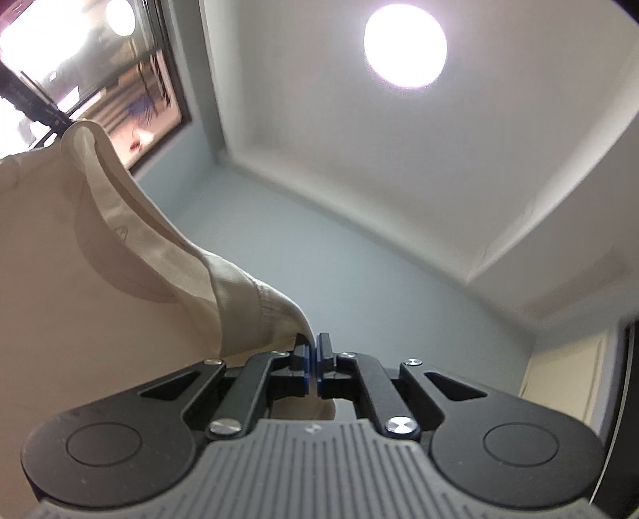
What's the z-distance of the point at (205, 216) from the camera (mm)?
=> 2146
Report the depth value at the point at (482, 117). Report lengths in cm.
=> 101.9
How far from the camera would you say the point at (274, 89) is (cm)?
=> 154.4
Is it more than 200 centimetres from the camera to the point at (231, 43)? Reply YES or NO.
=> NO.
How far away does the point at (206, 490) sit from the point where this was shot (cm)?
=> 3.8
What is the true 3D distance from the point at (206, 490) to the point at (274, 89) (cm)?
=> 190.0
